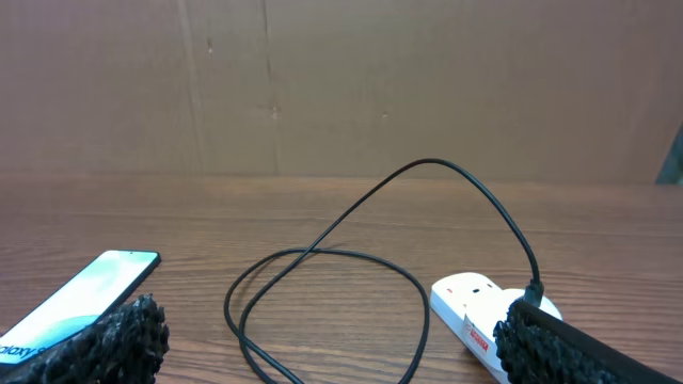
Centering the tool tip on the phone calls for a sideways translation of 25.5 cm to the left.
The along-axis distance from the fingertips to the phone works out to 21.0 cm.
